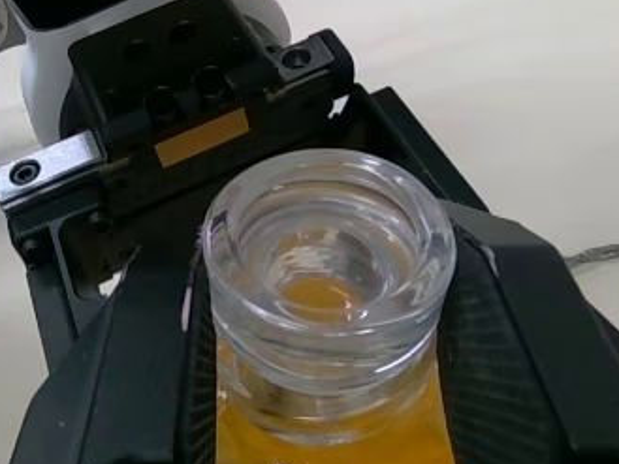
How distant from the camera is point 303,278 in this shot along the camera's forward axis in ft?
0.314

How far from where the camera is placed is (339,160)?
0.323ft

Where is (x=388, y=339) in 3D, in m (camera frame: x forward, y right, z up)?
(0.084, 0.009, -0.012)

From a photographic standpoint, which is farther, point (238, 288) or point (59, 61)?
point (59, 61)

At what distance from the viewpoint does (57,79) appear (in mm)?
142

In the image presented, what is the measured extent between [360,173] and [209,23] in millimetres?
54

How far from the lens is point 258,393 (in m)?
0.093

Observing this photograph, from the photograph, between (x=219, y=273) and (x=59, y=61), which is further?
(x=59, y=61)

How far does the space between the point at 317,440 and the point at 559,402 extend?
40 millimetres

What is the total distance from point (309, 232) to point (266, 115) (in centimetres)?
4.1

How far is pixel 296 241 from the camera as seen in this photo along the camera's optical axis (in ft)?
0.317

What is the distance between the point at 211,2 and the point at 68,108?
0.036 m

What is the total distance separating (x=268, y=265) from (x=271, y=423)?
20 mm

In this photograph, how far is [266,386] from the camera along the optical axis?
91 millimetres

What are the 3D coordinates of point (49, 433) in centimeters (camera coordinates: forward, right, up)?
(6.2, -2.2, -1.7)

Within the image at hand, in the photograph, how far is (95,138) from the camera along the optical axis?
0.407 ft

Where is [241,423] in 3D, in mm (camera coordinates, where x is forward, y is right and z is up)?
(99, -9, -25)

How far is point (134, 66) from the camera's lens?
0.431 ft

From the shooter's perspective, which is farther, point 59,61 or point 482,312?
point 59,61

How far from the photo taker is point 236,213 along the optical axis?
0.310 feet

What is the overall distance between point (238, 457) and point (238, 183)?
0.037 m
